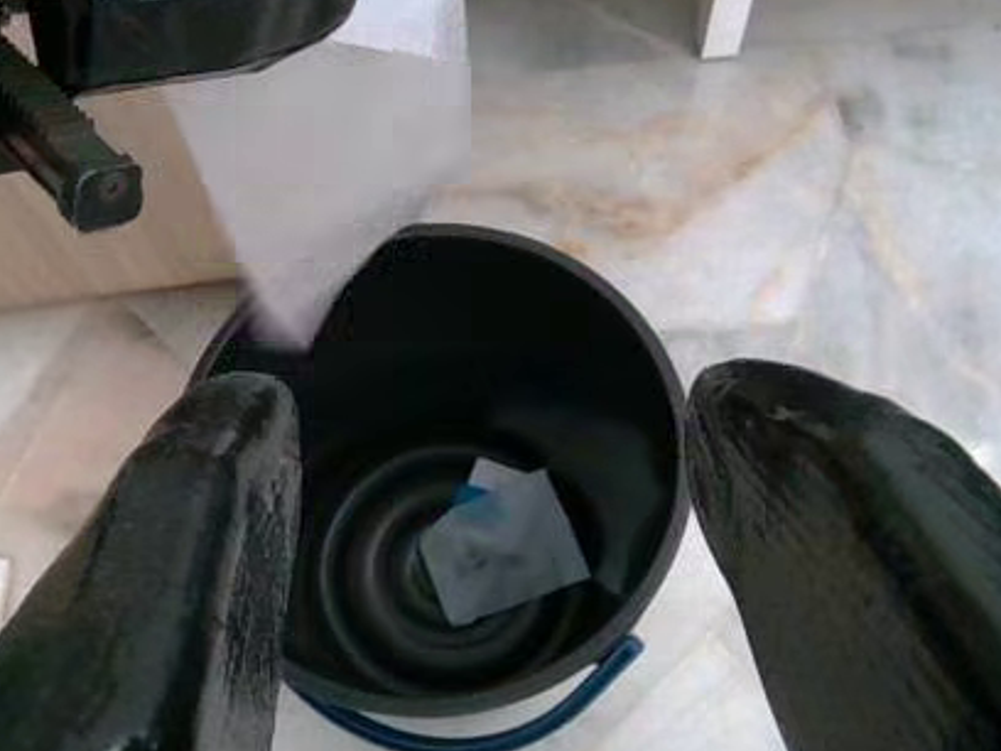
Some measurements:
| the small grey scrap width | 4.6 inches |
| distance camera to the small grey scrap | 30.8 inches |
